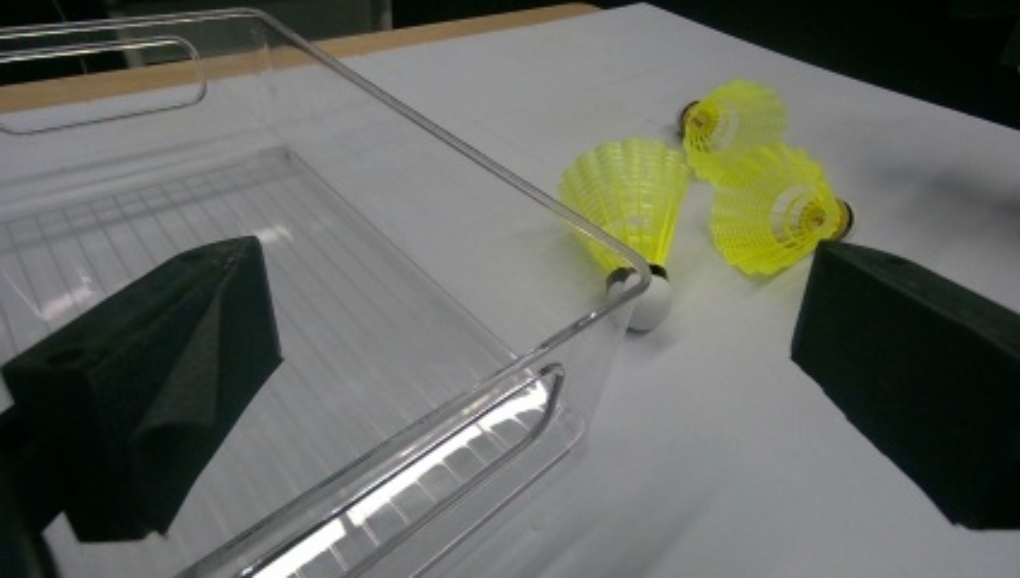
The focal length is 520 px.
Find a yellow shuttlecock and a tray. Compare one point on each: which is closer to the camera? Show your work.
Yellow shuttlecock: at (778, 208), depth ≈ 27.0 cm
Tray: at (451, 323), depth ≈ 22.4 cm
Depths: 22.4 < 27.0
Closer to the camera: tray
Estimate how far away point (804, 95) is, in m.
0.487
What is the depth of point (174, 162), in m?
0.287
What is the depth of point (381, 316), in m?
0.222
